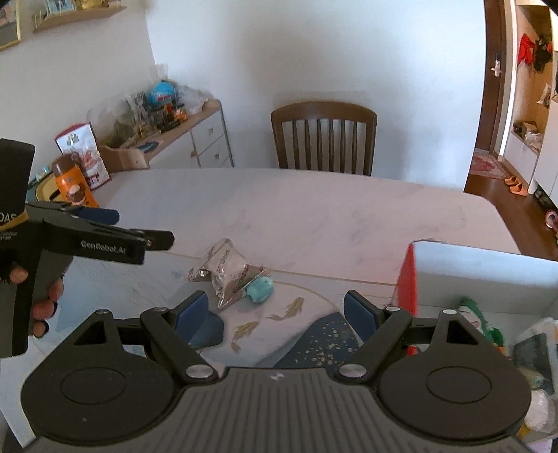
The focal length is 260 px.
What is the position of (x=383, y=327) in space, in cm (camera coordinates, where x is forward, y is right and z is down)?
(7.7, 3.5, 3.1)

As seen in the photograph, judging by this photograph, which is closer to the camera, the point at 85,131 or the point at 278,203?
the point at 278,203

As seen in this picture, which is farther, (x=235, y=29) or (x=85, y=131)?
(x=235, y=29)

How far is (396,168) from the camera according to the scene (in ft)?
3.898

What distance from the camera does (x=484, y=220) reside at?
40.6cm

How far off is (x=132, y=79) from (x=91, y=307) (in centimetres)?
112.5

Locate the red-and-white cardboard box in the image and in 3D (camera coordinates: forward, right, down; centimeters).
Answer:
[484,268], at (23.4, 24.6, 4.2)

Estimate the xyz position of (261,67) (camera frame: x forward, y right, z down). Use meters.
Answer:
(1.028, -0.069, -0.761)

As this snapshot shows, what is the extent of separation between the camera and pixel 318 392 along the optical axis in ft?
0.161

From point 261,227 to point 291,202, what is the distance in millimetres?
89

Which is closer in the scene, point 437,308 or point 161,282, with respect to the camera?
point 437,308

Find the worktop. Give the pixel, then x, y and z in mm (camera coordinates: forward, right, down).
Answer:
[314,216], at (475, 68, -31)

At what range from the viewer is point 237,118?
1.232 meters

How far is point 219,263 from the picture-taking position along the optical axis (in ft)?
1.154

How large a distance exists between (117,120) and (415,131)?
132.6 centimetres

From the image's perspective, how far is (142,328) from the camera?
0.078 meters

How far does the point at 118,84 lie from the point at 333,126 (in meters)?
1.007

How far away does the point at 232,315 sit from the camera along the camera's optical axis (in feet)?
1.104

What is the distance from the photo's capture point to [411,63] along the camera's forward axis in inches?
32.72
